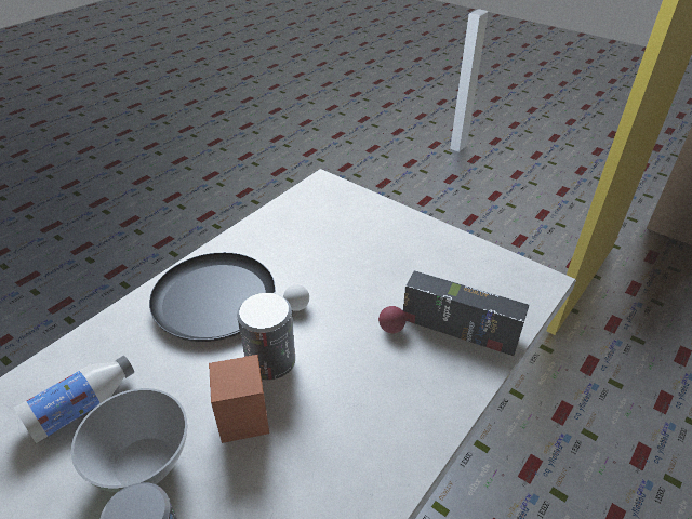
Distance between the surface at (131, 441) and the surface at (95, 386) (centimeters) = 8.9
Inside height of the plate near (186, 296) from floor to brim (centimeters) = 1.5
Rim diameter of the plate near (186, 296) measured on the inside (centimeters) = 20.0
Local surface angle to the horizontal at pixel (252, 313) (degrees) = 0
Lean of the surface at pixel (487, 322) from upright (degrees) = 0
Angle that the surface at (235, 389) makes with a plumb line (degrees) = 90
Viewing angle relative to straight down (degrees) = 49
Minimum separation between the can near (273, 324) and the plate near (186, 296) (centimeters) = 2.6
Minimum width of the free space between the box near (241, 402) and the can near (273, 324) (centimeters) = 2.4
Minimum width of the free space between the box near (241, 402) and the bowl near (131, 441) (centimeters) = 3.2
